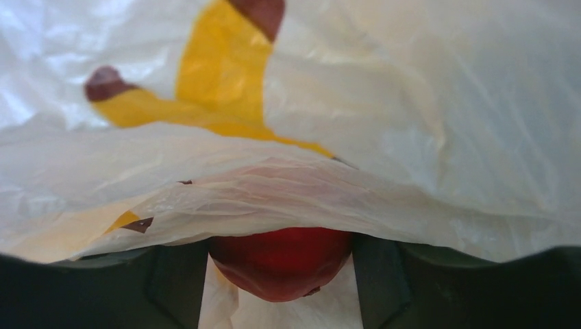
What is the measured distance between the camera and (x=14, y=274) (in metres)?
0.031

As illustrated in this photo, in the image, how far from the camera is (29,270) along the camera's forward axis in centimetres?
3.2

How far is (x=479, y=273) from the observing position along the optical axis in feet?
0.105

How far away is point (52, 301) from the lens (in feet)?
0.097

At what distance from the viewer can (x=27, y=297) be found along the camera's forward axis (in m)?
0.030

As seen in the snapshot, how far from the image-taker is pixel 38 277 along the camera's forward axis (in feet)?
0.102

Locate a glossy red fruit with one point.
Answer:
[281,260]

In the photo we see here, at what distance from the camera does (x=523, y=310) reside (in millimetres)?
30
